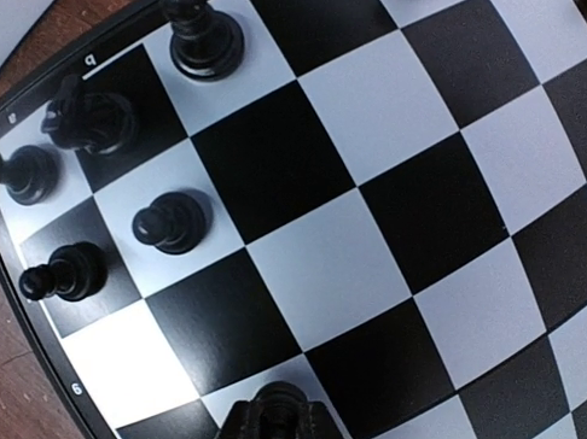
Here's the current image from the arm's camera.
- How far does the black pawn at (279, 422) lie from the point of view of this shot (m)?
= 0.086
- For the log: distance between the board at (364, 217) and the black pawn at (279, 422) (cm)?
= 5.3
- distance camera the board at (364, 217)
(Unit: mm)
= 101
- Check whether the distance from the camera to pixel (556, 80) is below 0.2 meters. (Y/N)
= Y
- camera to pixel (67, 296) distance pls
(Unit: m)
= 0.097
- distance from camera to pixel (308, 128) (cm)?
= 10.1
